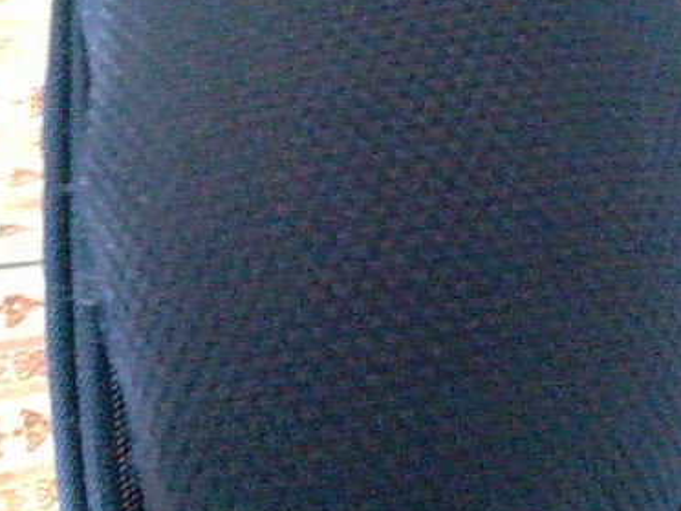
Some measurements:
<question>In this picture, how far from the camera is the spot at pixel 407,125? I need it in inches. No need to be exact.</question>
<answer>approximately 2 in</answer>
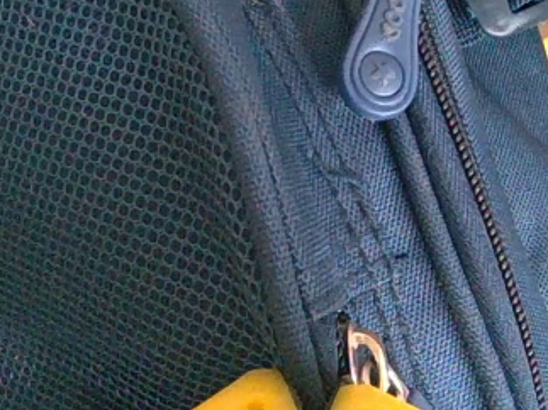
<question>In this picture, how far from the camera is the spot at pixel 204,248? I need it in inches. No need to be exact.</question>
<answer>approximately 4 in</answer>
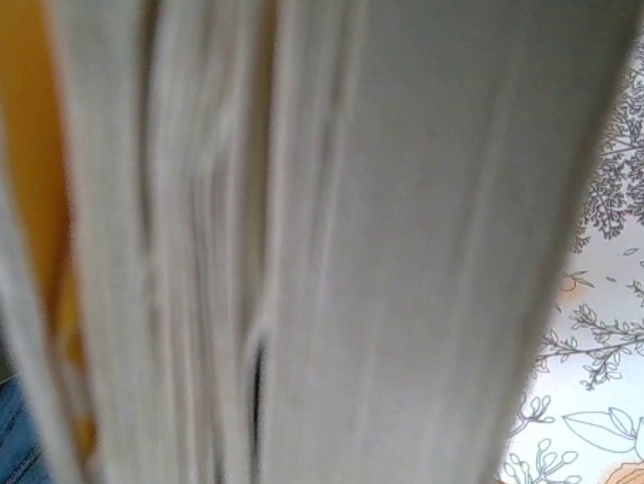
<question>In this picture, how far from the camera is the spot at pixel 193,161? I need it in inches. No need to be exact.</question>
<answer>approximately 2 in</answer>
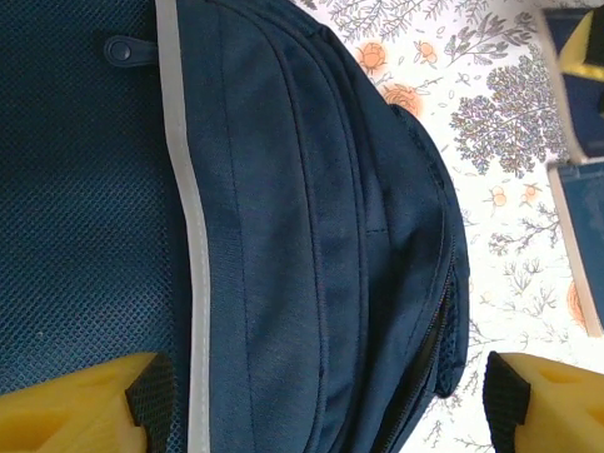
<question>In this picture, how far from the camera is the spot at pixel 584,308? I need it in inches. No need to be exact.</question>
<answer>approximately 14 in</answer>
